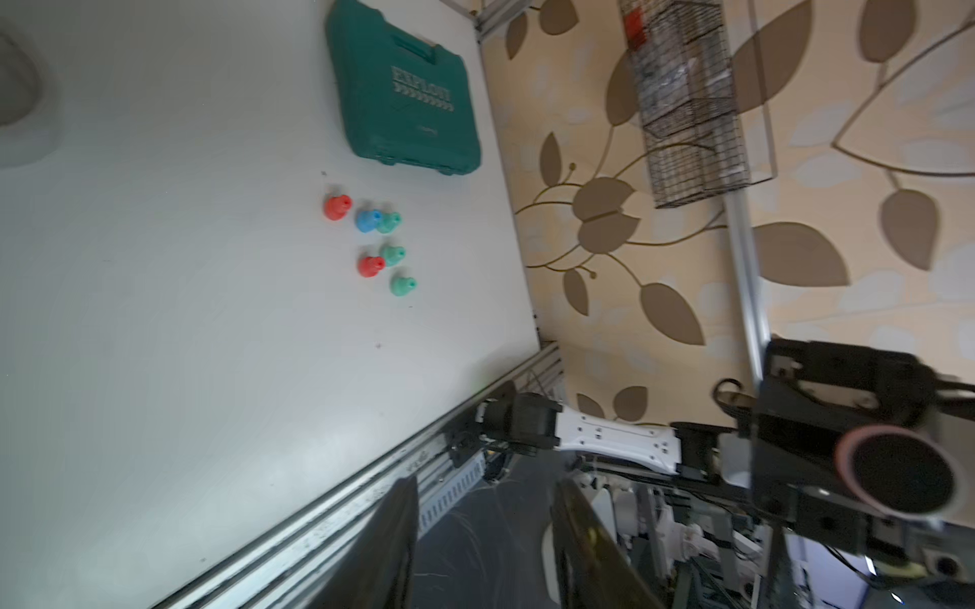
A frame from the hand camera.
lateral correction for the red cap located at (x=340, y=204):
Left
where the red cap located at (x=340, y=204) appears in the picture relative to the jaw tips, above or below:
Above
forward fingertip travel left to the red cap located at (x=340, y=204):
37 cm
